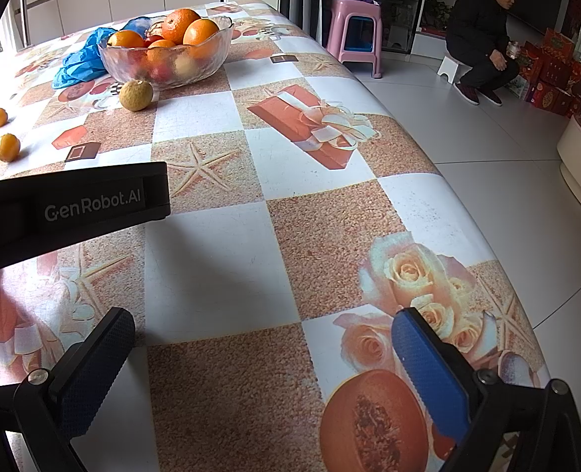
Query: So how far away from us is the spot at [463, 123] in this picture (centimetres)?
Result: 141.1
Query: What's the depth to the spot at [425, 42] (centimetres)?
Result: 179.1
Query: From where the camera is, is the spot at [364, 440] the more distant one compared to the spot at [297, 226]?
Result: no
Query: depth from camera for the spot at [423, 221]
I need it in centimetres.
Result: 15.7
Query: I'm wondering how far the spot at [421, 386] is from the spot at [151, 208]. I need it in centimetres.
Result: 11.2
